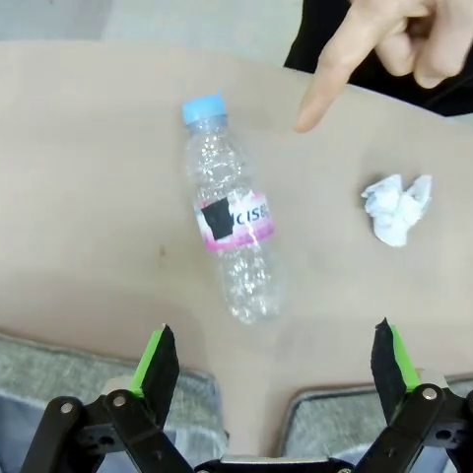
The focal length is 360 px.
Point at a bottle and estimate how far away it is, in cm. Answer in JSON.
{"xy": [235, 222], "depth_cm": 24.2}
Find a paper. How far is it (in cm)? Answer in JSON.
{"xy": [394, 209], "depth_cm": 27.6}
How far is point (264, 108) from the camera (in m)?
0.287
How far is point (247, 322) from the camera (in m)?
0.305
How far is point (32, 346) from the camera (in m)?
0.270
